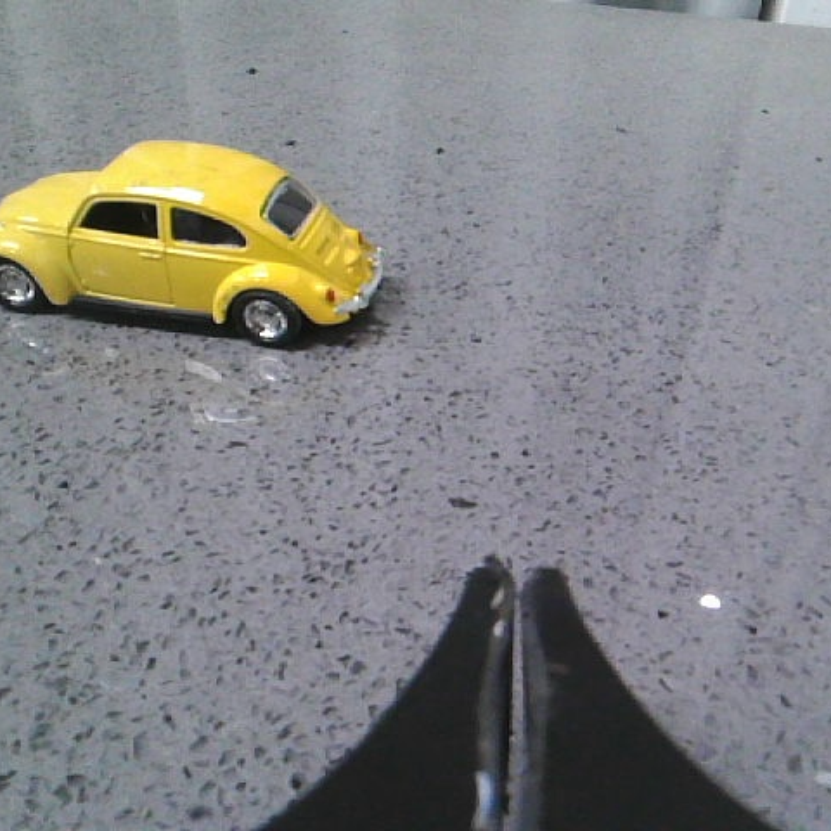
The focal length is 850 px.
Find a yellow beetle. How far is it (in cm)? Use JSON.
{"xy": [187, 225], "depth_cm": 21.9}
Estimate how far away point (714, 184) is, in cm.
35.7
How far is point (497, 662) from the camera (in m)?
0.087
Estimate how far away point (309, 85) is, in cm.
41.0
